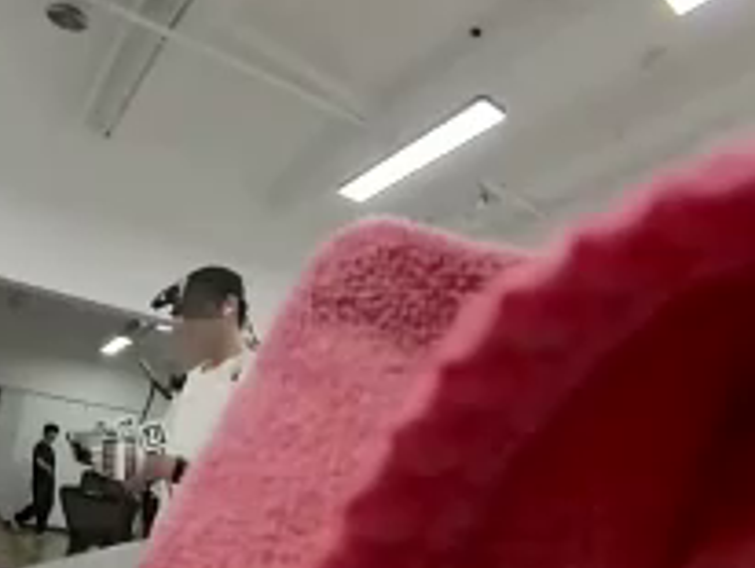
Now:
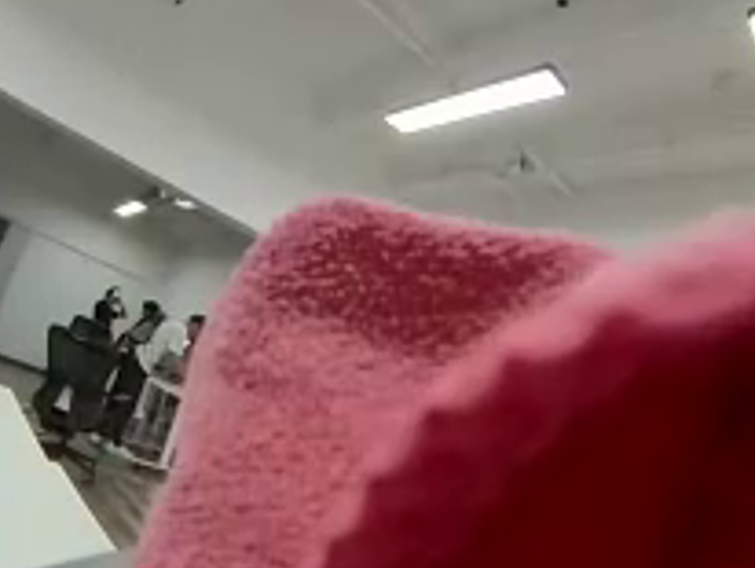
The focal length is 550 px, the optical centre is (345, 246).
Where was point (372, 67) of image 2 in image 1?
[312, 146]
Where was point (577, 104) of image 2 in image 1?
[520, 124]
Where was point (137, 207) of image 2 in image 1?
[122, 342]
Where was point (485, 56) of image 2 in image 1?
[418, 105]
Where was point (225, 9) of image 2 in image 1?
[155, 128]
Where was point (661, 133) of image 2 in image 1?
[610, 127]
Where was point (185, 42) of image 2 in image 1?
[124, 170]
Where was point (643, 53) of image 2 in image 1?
[568, 56]
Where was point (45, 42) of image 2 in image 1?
out of view
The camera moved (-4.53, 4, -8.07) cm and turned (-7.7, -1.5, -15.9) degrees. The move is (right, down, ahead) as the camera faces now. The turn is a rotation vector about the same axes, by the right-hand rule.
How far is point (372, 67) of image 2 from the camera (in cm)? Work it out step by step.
Same point in image 1: (312, 146)
Lens distortion: small
Corrected for the turn = (312, 146) rotated by (7.7, 1.5, 15.9) degrees = (365, 65)
Parallax in x = 365 - 372 = -7 px, too small to triangulate
Depth ~ 382.4 cm
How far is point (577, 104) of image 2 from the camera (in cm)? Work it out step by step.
Same point in image 1: (520, 124)
Lens distortion: too large to triangulate
Depth ~ 328.1 cm
